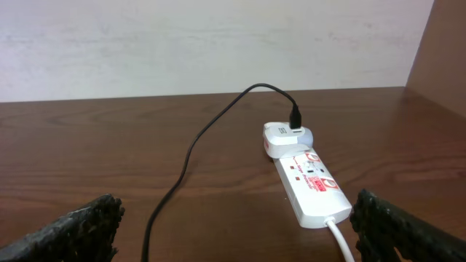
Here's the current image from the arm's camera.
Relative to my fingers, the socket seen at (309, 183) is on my right.
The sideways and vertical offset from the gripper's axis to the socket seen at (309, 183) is 101 millimetres right and 118 millimetres down.
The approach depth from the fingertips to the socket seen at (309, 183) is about 178 millimetres.
